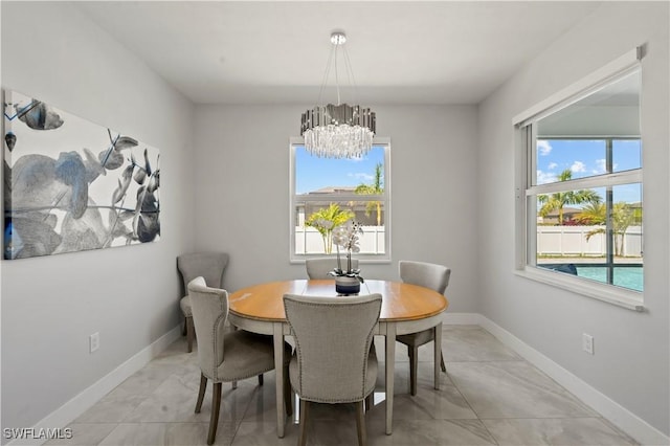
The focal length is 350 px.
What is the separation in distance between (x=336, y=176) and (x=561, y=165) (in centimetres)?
234

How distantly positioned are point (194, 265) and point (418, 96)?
3065 millimetres

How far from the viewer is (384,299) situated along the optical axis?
2391 millimetres

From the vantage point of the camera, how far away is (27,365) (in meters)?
1.89

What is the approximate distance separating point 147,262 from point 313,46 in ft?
7.58

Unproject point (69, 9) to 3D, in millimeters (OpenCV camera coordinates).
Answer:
(-1663, -1335, 2209)

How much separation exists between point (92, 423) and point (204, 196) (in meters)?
2.54

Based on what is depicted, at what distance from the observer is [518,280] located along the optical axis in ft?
10.9

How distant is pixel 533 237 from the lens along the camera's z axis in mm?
3258

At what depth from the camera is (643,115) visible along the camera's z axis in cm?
199

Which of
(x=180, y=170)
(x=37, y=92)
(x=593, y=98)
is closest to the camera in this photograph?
(x=37, y=92)

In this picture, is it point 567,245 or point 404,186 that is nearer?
point 567,245

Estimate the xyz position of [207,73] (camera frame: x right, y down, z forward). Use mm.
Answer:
(-1195, -1401, 3311)

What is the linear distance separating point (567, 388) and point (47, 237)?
3.55 m

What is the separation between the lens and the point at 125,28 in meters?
2.53

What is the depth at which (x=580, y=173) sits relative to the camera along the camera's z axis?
261cm

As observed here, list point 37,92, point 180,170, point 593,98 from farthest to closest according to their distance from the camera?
1. point 180,170
2. point 593,98
3. point 37,92

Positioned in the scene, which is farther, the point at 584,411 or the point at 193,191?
the point at 193,191

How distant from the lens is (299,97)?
3.95 metres

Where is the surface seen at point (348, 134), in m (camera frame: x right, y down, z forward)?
(0.10, -0.67, 2.68)

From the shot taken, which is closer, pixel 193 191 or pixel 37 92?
pixel 37 92

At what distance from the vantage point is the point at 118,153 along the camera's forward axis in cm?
267

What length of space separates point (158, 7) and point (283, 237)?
2.52m
